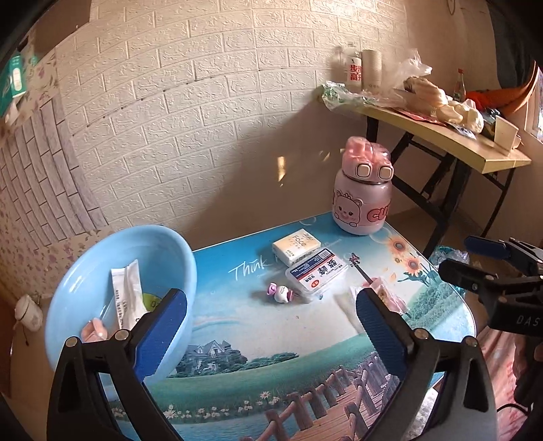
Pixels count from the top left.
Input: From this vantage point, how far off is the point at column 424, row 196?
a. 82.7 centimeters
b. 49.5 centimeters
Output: b
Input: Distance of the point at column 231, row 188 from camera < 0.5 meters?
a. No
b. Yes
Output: a
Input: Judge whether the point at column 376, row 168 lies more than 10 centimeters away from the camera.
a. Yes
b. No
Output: a
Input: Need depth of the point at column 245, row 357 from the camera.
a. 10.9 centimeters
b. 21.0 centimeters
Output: b
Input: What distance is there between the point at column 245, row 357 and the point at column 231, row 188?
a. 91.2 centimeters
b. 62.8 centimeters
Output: b
